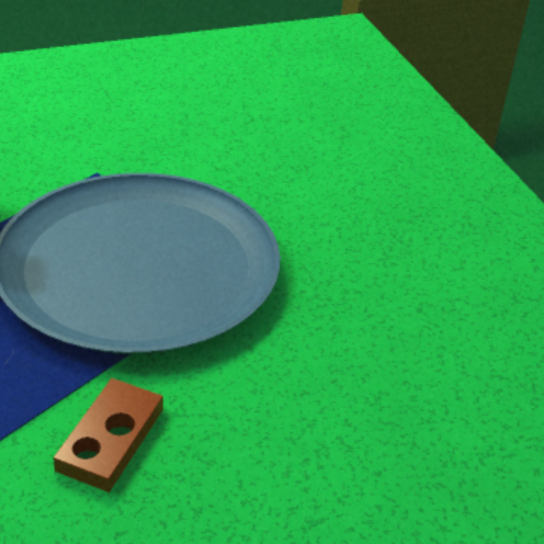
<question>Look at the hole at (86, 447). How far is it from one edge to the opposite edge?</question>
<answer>2 centimetres</answer>
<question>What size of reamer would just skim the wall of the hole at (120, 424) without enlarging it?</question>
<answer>2 centimetres</answer>
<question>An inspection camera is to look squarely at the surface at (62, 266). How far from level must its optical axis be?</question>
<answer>90 deg</answer>
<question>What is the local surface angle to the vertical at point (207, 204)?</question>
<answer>67 deg</answer>
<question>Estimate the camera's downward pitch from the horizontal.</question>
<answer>39 deg</answer>
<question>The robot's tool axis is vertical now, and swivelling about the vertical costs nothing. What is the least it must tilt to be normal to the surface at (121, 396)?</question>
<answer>0 deg</answer>
